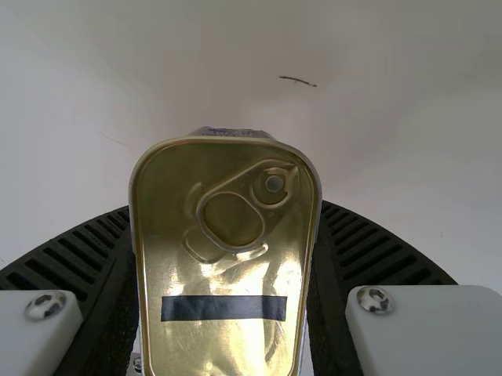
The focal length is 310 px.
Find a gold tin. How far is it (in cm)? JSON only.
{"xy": [223, 275], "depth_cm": 9.1}
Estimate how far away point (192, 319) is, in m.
0.093
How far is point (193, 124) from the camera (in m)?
0.202
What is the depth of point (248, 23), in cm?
17.8
